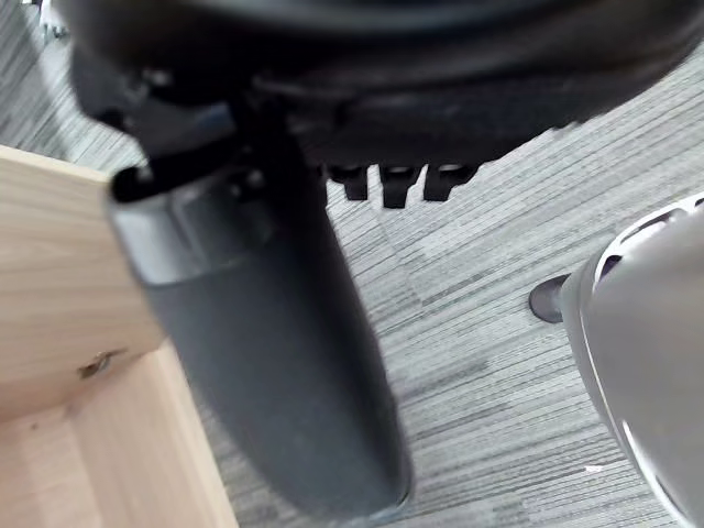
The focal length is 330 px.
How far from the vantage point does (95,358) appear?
2.046 ft

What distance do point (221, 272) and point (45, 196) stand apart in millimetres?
406

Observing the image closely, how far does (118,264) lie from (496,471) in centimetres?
66.3

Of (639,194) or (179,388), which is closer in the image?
(639,194)

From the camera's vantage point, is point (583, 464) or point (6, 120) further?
point (6, 120)

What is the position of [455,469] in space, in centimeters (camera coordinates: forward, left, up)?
(57.2, -16.7, -34.9)

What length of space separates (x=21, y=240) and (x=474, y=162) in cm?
46.2

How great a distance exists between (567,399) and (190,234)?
618mm

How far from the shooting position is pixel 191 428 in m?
0.752

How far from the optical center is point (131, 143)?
33.66 inches

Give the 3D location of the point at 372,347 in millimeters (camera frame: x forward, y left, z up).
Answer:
(60, -2, -15)

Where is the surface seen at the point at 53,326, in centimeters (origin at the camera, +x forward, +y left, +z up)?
(47.8, 44.2, -8.7)

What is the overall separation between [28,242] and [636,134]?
0.781 meters

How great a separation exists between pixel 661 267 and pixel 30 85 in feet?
5.121

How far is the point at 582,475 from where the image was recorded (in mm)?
504

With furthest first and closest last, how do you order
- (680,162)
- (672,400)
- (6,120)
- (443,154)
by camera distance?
1. (6,120)
2. (680,162)
3. (672,400)
4. (443,154)

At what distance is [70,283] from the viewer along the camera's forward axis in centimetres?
43.4

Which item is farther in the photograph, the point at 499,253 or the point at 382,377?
the point at 499,253

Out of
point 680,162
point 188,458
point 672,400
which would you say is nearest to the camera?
point 672,400

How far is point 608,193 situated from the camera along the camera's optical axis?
493 millimetres

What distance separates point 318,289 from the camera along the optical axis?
50mm

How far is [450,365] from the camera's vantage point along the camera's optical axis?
1.887 feet

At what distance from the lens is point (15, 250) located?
0.344 meters
